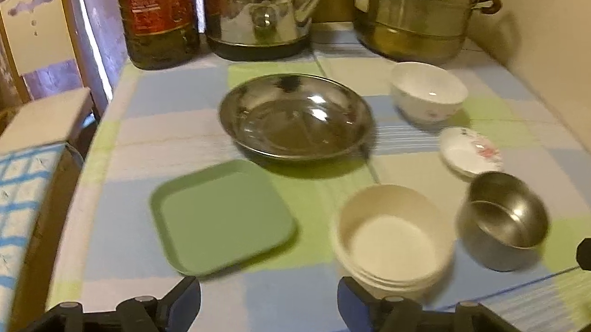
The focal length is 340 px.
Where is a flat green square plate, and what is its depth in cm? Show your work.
Position in the image: (222, 216)
Opposite edges: (159, 239), (280, 196)
Size in pixels = sqrt((280 - 159)^2 + (239 - 196)^2) = 128 px
True size: about 14.7 cm
Depth = focal length * true size / size in pixels = 340 * 14.7 / 128 = 39.0 cm
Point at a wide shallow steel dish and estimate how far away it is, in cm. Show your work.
Position in the image: (294, 119)
Opposite edges: (219, 115), (374, 121)
Size in pixels = sqrt((374 - 219)^2 + (121 - 115)^2) = 155 px
True size: about 21.4 cm
Depth = focal length * true size / size in pixels = 340 * 21.4 / 155 = 46.9 cm
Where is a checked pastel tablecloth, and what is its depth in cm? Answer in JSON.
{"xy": [167, 129], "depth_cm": 49.7}
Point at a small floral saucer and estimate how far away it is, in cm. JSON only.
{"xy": [470, 152], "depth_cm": 44.1}
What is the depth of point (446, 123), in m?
0.489
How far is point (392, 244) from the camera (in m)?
0.352
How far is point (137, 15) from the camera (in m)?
0.534
